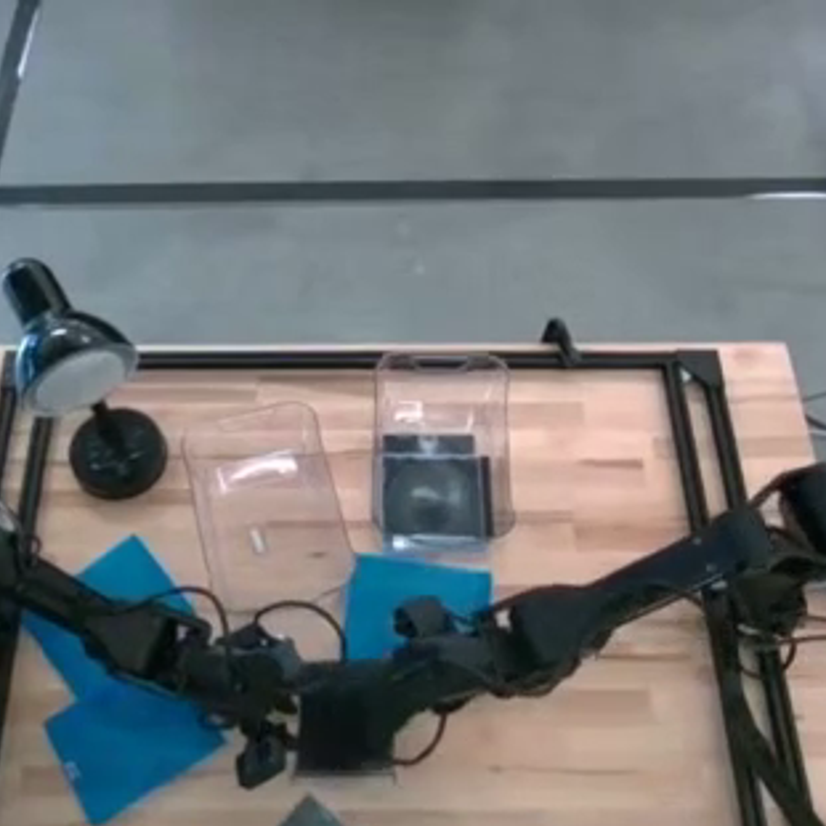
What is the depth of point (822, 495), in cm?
67.3
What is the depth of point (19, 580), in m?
0.689
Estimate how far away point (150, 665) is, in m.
0.805
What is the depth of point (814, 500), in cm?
67.5
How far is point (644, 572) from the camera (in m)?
0.698
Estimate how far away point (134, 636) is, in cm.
79.4
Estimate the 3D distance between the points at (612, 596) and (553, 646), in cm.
6.6
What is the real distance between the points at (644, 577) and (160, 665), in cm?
45.0
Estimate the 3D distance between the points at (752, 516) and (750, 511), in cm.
0.5
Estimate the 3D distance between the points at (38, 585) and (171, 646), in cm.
16.7
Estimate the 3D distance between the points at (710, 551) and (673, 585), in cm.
4.0
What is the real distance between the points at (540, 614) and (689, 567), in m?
0.130
